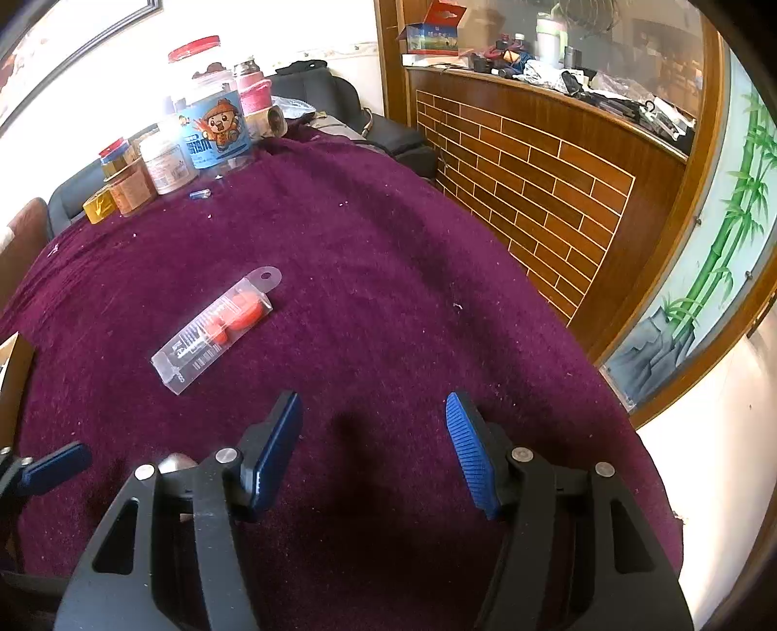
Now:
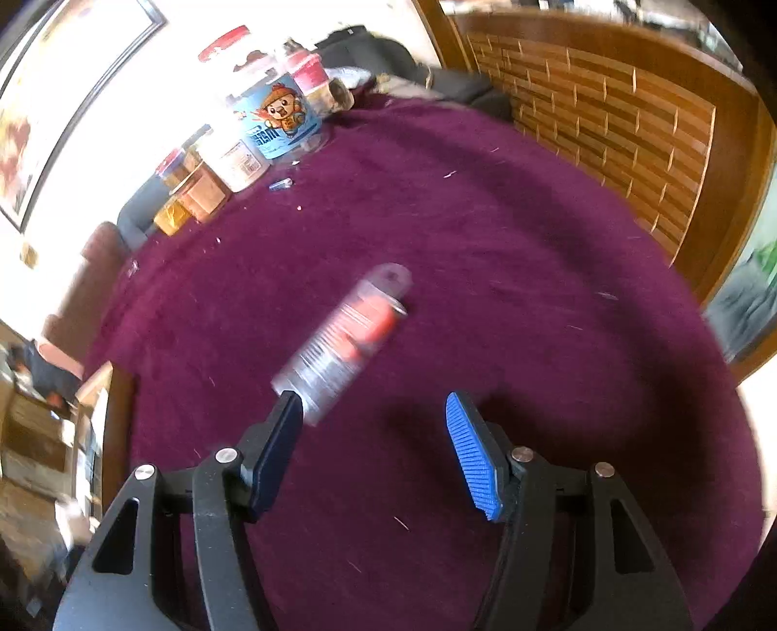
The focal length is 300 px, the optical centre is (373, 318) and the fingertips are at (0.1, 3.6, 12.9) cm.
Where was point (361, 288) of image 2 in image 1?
[240, 284]
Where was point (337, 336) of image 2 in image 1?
[212, 321]
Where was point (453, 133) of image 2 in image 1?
[359, 170]
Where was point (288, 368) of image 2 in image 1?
[167, 348]
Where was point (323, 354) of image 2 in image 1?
[198, 336]
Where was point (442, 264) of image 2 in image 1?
[314, 274]
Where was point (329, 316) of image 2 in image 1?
[209, 305]
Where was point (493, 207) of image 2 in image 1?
[372, 234]
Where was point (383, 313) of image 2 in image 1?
[252, 305]
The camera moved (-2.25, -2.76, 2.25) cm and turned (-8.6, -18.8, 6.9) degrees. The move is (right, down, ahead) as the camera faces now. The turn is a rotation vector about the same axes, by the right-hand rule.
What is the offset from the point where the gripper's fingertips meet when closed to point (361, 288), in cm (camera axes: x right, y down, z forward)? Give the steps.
Match in image 1: (240, 284)
Lens distortion: small
Corrected for the turn = (240, 284) rotated by (8.6, 18.8, -6.9) degrees = (339, 252)
Shift in y = 252 - 288 = -36 px
Pixels from centre = 252 - 318 = -66 px
Depth = (focal length * move down - pixels from centre * move ahead) / shift = (300 * (-2.76) - (-66) * 2.25) / (-36) = (-828 - (-148.5)) / (-36) = -679.5 / (-36) = 18.9 cm
Right of the camera = (x - centre x) * depth / focal length = (361 - 373) * 18.9 / 300 = -0.8 cm
Down from the camera = (y - centre y) * depth / focal length = (288 - 318) * 18.9 / 300 = -1.9 cm
From the fingertips = (right, down, depth) - fingertips = (-0.8, -1.9, 18.9) - (0.1, 3.6, 12.9) = (-0.9, -5.5, 6.0) cm
Would the fingertips close on that exact spot? no
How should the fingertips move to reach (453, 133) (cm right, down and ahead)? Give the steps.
Match in image 1: (359, 170)
Lens distortion: too large to triangulate
Estimated depth: about 22.1 cm
Right of the camera: about 7.0 cm
Down from the camera: about -16.3 cm
From the fingertips = (right, down, depth) - fingertips = (7.0, -16.3, 22.1) - (0.1, 3.6, 12.9) = (6.9, -19.9, 9.2) cm
Would the fingertips close on that exact spot? no
